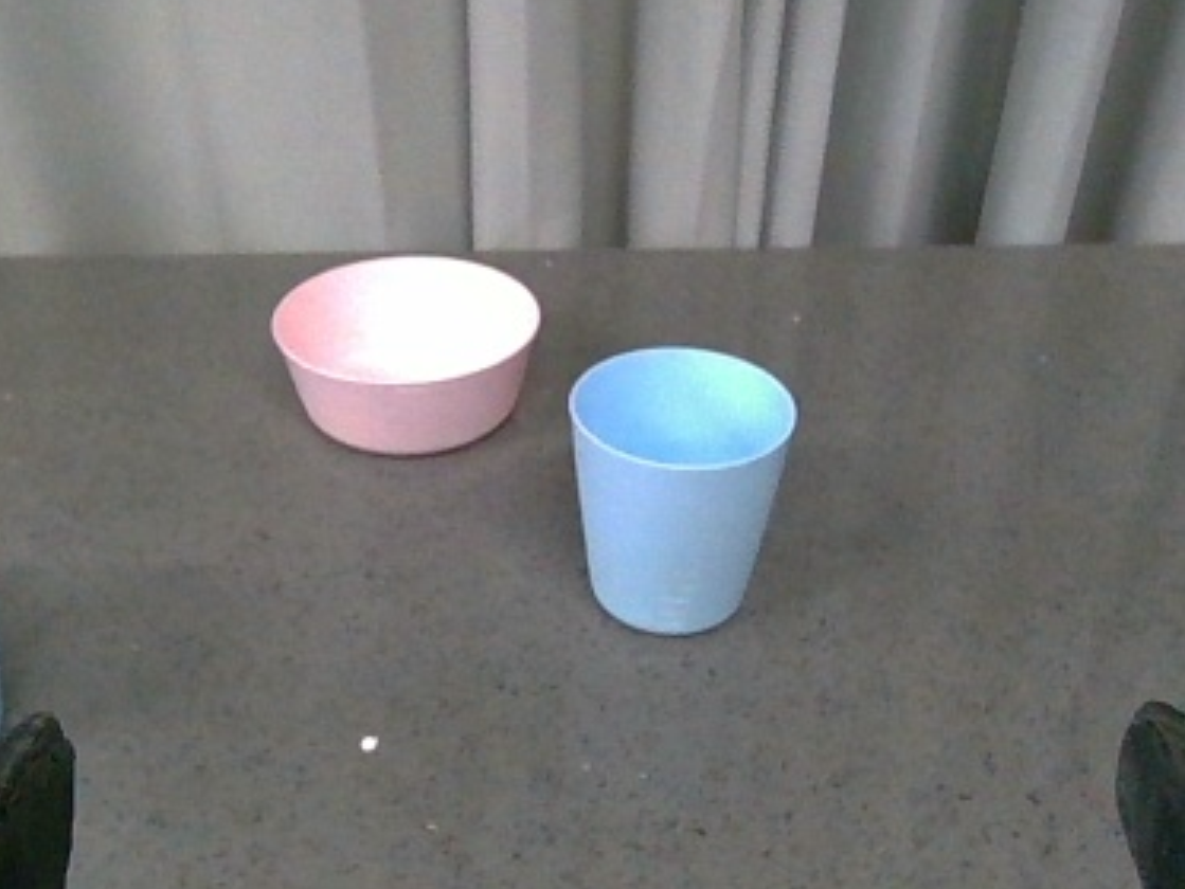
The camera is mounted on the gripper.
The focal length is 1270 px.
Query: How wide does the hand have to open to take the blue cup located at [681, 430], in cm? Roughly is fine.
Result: 7
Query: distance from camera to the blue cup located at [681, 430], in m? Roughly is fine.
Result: 0.47
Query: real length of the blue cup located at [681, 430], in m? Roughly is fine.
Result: 0.10
